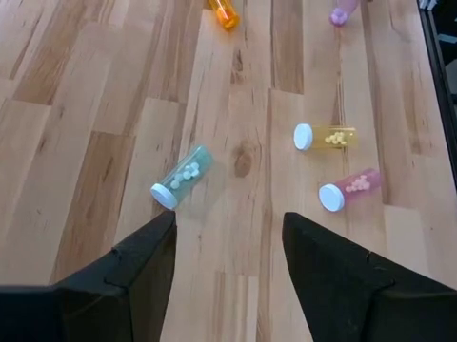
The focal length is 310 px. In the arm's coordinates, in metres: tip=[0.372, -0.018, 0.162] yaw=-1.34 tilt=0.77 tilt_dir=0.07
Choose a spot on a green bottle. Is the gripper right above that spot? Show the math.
Green bottle: at (182, 178)
Going straight down, the gripper lands at: (189, 273)
Gap right in the image: about -0.010 m
Gap up in the image: about 0.083 m
Image right, in the arm's axes = (cos(yaw), sin(yaw)) = (cos(-1.34), sin(-1.34)) = (0.229, -0.973)
Image up, in the arm's axes = (-sin(yaw), cos(yaw)) = (0.973, 0.229)
Move = gap right * image right + gap up * image up = -0.010 * (0.229, -0.973) + 0.083 * (0.973, 0.229) = (0.078, 0.029) m
New position = tip + move = (0.372, -0.018) + (0.078, 0.029) = (0.450, 0.011) m
Distance to move = sqrt(0.078^2 + 0.029^2) = 0.083 m
Lined up (within 0.02 m)? 0.083 >= 0.02, so no
